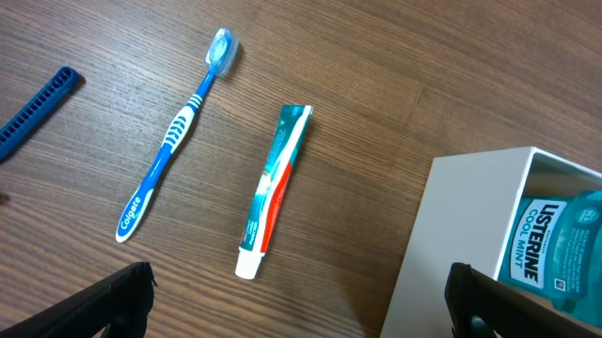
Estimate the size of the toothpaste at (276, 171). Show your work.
Real size ≈ 14.3 cm
Endpoints: (241, 277), (299, 105)
Size in pixels = √((299 - 241)² + (277 - 105)²) = 182 px
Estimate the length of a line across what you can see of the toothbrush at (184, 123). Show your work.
Real size ≈ 18.2 cm
Endpoints: (123, 241), (232, 31)
Size in pixels = √((232 - 123)² + (241 - 31)²) = 237 px
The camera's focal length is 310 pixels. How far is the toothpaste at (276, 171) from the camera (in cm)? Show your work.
Distance from the camera = focal length · real size / size in pixels = 310 · 14.3 / 182 = 24.4 cm
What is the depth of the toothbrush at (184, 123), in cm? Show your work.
Distance from the camera = focal length · real size / size in pixels = 310 · 18.2 / 237 = 23.8 cm
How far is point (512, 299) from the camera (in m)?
0.068
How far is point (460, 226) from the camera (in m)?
0.216
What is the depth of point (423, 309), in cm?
22.4
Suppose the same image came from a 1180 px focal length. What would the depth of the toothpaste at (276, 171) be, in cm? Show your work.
Distance from the camera = focal length · real size / size in pixels = 1180 · 14.3 / 182 = 92.7 cm
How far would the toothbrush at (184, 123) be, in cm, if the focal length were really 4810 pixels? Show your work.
Distance from the camera = focal length · real size / size in pixels = 4810 · 18.2 / 237 = 369.4 cm
